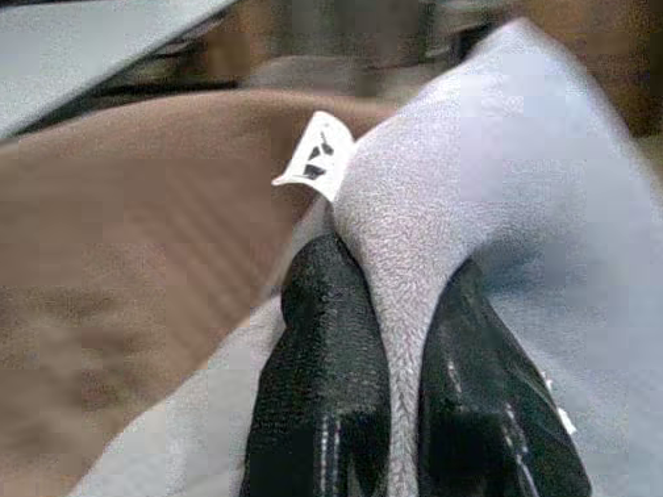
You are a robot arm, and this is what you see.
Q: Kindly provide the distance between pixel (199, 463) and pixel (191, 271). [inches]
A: I'd say 18.1 inches.
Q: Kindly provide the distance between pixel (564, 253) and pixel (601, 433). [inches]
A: I'd say 1.3 inches.
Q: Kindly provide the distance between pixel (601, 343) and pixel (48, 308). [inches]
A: I'd say 16.5 inches.
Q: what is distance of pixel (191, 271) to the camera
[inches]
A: 20.9 inches.
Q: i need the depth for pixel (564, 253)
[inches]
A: Roughly 4.2 inches from the viewpoint.
